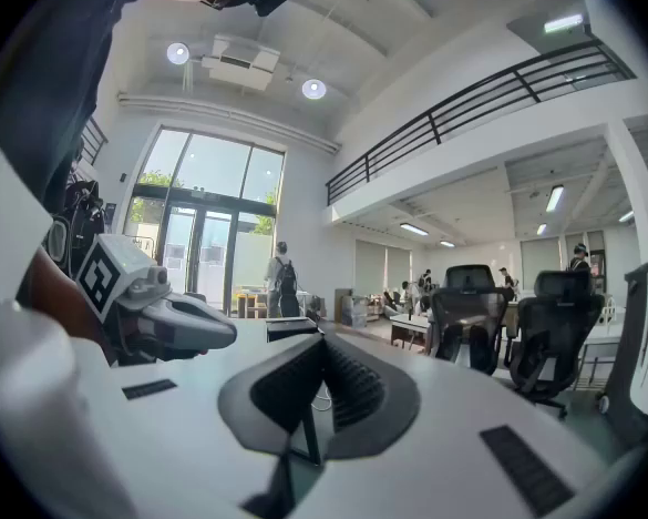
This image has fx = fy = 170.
**Compute the depth of the spot at (288, 139) in camera coordinates. Measure in meters. A rough figure will do. Leave out the unit.**
4.0

**Compute the depth of the spot at (204, 289) in camera coordinates. Measure in meters. A rough figure will do. Leave out the unit.**
3.2

**Compute the depth of the spot at (342, 205) in camera coordinates. Measure in meters. A rough figure will do. Leave out the unit.**
3.6

**Compute the depth of the spot at (176, 206) in camera coordinates. Measure in meters. A rough figure will do. Leave out the unit.**
2.9

